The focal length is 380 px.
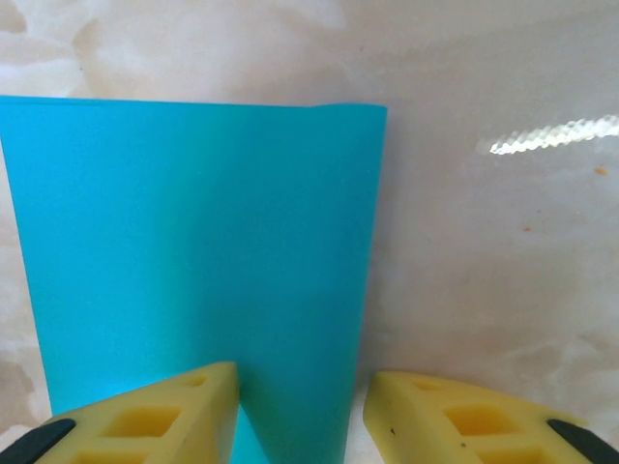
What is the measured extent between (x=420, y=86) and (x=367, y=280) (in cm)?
3.7

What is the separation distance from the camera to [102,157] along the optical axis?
79 millimetres

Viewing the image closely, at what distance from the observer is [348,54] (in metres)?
0.066

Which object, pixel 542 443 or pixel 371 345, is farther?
pixel 371 345

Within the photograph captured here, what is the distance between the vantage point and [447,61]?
0.064 metres

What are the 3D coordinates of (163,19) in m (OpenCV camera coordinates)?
(-0.027, -0.041, 0.071)

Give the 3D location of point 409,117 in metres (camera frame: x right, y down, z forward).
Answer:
(0.018, -0.021, 0.067)

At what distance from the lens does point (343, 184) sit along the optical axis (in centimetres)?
7.1

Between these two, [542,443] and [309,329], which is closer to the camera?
[542,443]

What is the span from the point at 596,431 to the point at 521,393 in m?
0.016

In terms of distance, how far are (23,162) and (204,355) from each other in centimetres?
5.9

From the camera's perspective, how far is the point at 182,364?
9.0 cm

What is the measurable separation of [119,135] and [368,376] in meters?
0.073

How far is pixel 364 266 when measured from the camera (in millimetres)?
75

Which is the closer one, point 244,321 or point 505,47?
point 505,47

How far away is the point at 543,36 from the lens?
0.060m

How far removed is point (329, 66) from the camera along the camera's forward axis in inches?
2.66

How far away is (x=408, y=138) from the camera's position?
0.224 feet

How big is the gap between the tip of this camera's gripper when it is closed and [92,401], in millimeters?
59

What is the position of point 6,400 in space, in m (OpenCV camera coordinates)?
(-0.086, 0.046, 0.106)

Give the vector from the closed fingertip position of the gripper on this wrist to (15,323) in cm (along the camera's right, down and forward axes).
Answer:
(-7.7, -1.3, 0.4)

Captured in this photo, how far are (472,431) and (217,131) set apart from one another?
0.245 ft

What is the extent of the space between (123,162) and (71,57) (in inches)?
0.91

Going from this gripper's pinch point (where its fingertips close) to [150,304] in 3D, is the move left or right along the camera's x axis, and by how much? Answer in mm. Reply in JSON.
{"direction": "left", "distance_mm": 37}
